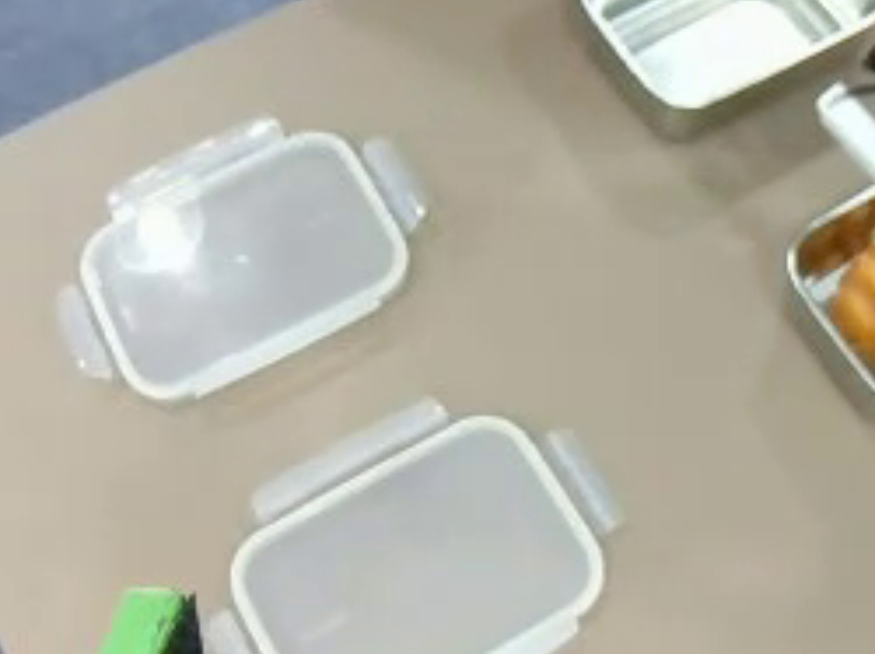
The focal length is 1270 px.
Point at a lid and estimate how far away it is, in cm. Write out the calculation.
Pixel: (253, 243)
Edge pixels: (97, 324), (372, 187)
Apparent size = √((372 − 97)² + (324 − 187)²) = 307 px
Real size ≈ 19.0 cm
Depth = focal length × real size / apparent size = 1270 × 19.0 / 307 = 78.6 cm
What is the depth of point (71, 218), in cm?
77.3
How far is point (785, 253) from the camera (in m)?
0.779
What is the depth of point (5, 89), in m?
1.861
